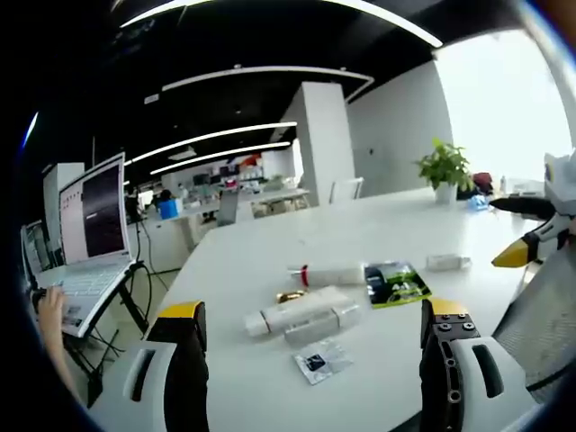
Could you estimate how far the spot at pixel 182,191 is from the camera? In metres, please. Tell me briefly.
Somewhere near 4.64 m.

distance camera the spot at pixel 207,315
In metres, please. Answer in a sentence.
The depth is 0.31 m.

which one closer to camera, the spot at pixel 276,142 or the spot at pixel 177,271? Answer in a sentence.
The spot at pixel 177,271 is closer to the camera.

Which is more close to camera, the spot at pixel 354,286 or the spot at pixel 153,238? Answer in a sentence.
It looks like the spot at pixel 354,286 is nearer.

